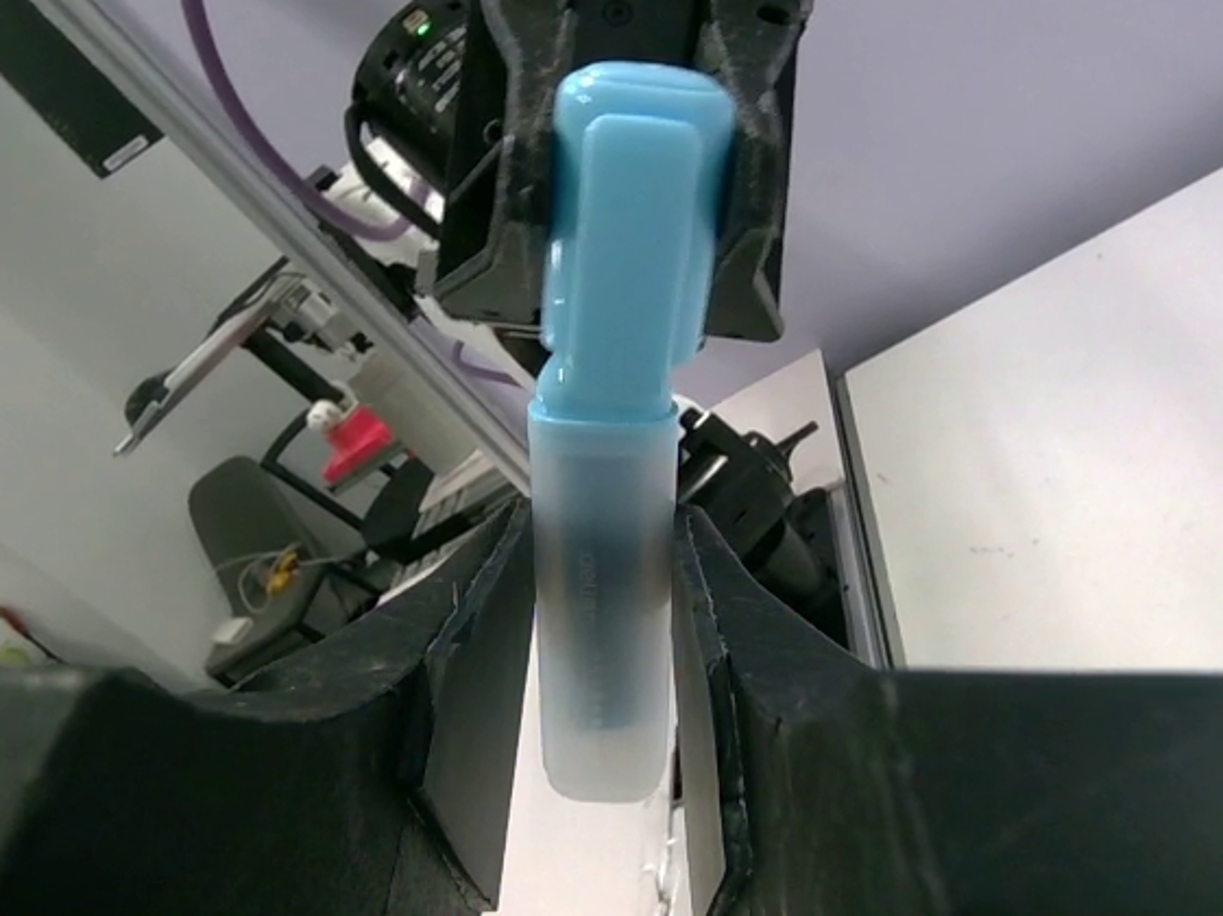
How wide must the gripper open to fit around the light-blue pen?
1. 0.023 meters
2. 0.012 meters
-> 1
